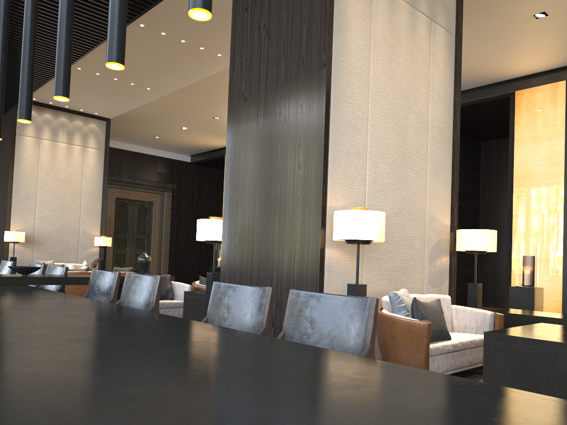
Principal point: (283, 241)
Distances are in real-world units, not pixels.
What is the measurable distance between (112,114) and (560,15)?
909cm

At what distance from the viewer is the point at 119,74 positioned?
8.85m

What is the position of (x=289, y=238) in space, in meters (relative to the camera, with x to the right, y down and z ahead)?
(0.05, -0.02, 3.95)

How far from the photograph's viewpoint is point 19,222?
1043cm

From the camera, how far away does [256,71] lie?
4381 mm

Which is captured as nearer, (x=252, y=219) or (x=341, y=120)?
(x=341, y=120)

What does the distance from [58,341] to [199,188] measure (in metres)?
16.0

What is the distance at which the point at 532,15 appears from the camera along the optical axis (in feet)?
21.8

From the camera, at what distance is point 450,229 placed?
5116mm

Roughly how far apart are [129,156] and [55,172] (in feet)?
14.9

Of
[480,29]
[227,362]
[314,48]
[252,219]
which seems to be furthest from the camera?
[480,29]

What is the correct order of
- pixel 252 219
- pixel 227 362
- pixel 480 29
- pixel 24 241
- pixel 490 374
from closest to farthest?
pixel 227 362 → pixel 490 374 → pixel 252 219 → pixel 480 29 → pixel 24 241

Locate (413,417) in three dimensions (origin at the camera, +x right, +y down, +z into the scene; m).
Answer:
(0.21, 0.29, 0.80)

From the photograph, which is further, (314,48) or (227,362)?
(314,48)

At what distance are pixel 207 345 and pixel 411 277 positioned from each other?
3.51 m

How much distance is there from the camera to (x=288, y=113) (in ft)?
13.3

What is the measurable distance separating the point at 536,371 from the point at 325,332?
5.98ft

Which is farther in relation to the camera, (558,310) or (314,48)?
(558,310)

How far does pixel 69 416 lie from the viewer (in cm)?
74

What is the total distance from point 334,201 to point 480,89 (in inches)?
274

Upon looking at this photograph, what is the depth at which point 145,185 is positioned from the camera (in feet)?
51.3

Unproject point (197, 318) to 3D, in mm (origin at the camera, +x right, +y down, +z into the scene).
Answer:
(-1018, 911, 5798)

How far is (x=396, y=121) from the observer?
4435 mm
